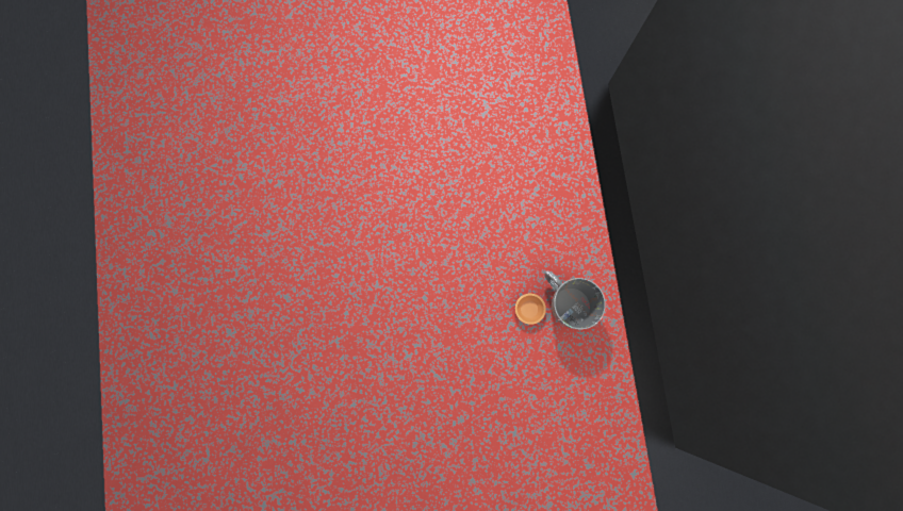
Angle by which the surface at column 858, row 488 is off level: 90 deg
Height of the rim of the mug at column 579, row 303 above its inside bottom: 3 inches
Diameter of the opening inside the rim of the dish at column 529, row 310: 2 inches
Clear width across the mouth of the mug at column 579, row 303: 3 inches
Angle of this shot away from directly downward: 9 deg
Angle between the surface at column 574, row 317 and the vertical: 89 deg
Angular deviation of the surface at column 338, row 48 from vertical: 90 deg
